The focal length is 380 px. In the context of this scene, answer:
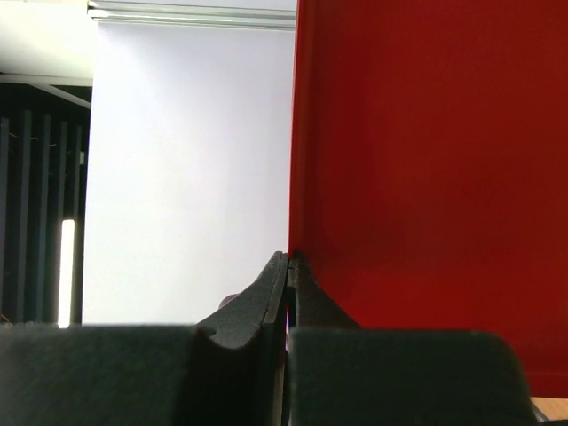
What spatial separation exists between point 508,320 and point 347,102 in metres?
0.125

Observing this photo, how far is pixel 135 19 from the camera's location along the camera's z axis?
85.6cm

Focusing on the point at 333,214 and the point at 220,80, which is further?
the point at 220,80

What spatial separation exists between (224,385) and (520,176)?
0.170 m

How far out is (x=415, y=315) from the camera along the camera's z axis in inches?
6.81

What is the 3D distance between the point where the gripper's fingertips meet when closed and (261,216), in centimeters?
70.8

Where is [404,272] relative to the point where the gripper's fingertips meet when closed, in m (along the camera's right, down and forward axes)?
(0.052, 0.009, 0.022)

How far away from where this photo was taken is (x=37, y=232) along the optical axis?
2751mm

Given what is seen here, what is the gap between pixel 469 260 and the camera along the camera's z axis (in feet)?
0.561

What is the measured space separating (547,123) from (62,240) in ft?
11.066

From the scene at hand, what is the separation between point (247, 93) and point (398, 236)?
0.748 metres

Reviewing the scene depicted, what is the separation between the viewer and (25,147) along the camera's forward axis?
2655 millimetres

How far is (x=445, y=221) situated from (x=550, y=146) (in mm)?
58

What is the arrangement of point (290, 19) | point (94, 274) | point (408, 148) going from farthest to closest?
point (94, 274), point (290, 19), point (408, 148)

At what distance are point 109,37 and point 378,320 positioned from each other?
928 mm

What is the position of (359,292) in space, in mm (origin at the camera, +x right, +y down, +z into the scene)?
(34, 36, 170)

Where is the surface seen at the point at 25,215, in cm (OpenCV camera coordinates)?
(-174.1, 1.5, 266.0)

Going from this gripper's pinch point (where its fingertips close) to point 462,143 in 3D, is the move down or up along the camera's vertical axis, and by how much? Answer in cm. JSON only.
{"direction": "up", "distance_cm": 4.9}

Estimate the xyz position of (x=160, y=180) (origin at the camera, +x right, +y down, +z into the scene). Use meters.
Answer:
(-0.274, -0.072, 0.866)

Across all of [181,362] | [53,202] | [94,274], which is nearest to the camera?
[181,362]

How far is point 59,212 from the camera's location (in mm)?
2928

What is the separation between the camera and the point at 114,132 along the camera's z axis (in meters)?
0.870

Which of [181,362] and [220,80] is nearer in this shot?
[181,362]

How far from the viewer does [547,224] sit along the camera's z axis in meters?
0.170

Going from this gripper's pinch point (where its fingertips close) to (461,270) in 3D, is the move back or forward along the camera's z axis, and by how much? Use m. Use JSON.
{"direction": "forward", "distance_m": 0.022}

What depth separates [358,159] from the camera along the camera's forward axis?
0.537 ft

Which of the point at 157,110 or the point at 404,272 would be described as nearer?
the point at 404,272
